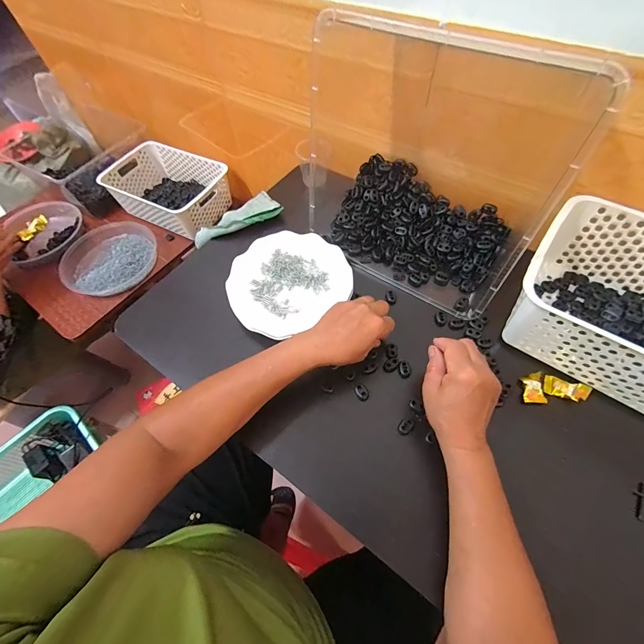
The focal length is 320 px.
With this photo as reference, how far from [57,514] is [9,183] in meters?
1.529

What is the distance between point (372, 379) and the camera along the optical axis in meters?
0.425

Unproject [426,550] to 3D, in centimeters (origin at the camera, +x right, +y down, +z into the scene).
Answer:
(11.3, 24.6, 34.4)

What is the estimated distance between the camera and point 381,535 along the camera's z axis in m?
0.360

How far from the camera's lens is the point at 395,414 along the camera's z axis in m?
0.409

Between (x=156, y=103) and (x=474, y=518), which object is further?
(x=156, y=103)

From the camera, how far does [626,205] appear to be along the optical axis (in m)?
0.408

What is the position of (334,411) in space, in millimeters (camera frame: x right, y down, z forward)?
(16, 116, 414)

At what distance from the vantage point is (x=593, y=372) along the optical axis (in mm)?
374

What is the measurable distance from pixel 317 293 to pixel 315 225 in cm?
25.6

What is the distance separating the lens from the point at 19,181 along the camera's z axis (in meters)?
1.217

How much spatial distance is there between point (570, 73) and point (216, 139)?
80.3cm

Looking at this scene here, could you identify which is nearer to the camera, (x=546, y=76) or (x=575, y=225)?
(x=546, y=76)

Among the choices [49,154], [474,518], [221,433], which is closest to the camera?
[474,518]

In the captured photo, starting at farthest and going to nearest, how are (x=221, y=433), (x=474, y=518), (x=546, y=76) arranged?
1. (x=546, y=76)
2. (x=221, y=433)
3. (x=474, y=518)

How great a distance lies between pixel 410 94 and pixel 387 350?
373mm

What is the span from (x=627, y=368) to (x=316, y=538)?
911 mm

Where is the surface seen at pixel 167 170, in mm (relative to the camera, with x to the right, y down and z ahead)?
(-494, -484, 1023)

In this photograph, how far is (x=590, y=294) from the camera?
0.461 metres

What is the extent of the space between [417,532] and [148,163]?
1160mm

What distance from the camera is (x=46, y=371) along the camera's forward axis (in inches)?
37.64

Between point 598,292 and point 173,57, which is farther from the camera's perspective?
point 173,57

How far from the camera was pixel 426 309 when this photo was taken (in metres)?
0.480
